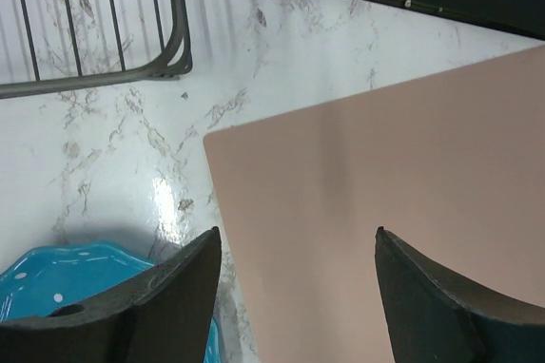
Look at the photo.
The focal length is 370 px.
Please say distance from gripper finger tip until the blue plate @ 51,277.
0.232m
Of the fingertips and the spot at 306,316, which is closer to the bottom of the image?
the spot at 306,316
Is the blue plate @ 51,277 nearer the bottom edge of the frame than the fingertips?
yes
